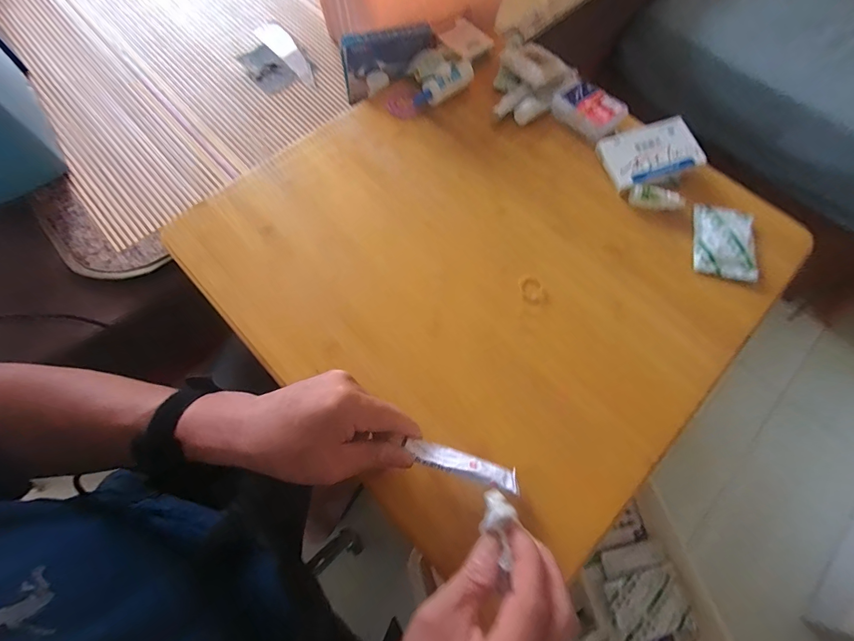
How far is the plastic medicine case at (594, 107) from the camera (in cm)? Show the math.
Edges: (558, 91), (615, 130)
True size ≈ 9.4 cm
Apparent size = √((615 − 558)² + (130 − 91)²) = 69 px
Focal length ≈ 380 px
Distance = focal length × true size ÷ apparent size = 380 × 9.4 ÷ 69 = 51.8 cm
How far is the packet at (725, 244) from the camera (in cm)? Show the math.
Edges: (726, 208), (726, 280)
True size ≈ 8.7 cm
Apparent size = 280 − 208 = 72 px
Distance = focal length × true size ÷ apparent size = 380 × 8.7 ÷ 72 = 45.9 cm
